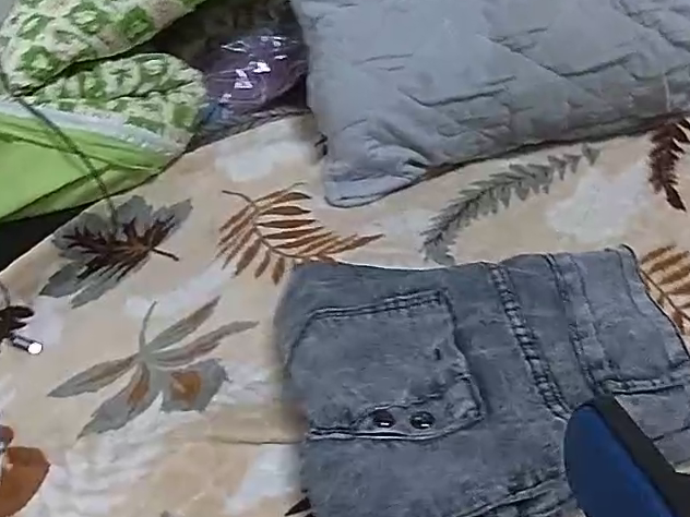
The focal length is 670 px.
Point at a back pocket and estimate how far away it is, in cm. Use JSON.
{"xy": [385, 368], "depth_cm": 41.8}
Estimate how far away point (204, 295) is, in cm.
60.0
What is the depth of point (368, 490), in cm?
33.5
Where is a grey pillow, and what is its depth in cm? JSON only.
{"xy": [483, 3], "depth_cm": 64.4}
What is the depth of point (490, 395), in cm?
37.7
